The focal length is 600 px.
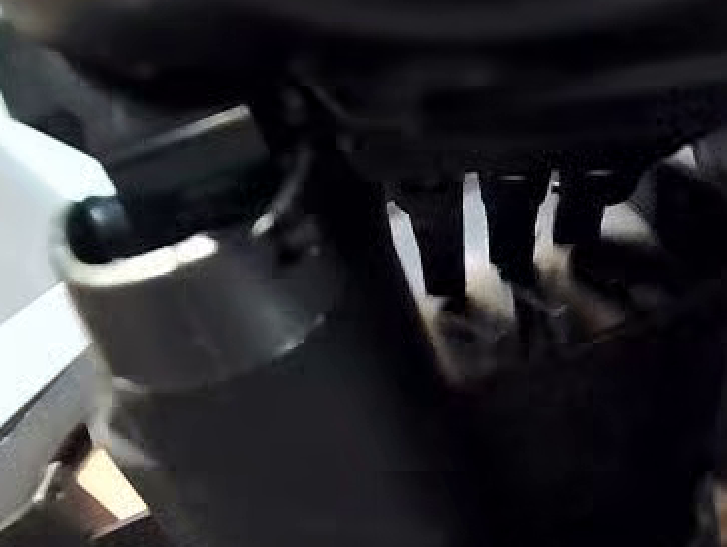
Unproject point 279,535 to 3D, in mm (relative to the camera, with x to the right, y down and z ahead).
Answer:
(-9, 28, 65)

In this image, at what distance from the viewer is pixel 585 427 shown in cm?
7.7

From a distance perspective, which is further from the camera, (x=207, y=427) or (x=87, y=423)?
(x=87, y=423)

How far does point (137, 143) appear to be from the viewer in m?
0.060

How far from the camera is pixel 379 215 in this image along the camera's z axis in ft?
0.222

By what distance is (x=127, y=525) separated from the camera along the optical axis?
6.73 inches

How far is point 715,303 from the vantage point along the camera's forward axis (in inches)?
3.03

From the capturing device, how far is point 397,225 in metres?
0.115

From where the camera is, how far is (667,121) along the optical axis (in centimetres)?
5.8

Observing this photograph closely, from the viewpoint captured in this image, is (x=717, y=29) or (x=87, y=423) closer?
(x=717, y=29)

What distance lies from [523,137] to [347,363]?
29 mm

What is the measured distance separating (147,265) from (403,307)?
26 mm

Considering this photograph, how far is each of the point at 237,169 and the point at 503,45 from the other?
2.6cm

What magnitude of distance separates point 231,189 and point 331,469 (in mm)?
30

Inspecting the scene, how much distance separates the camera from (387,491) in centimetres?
6.4

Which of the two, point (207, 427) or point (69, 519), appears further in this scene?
point (69, 519)

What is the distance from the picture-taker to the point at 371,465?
0.208 ft

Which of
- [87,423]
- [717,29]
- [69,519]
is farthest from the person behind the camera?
[87,423]

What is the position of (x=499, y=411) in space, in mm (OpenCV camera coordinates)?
(18, 18, 76)

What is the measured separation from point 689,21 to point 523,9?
0.014 metres

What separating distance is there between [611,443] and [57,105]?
75mm

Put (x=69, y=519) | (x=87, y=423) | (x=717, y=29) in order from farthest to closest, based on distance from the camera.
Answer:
(x=87, y=423), (x=69, y=519), (x=717, y=29)

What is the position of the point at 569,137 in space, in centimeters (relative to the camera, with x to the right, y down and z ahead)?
(2.1, -1.4, 6.1)
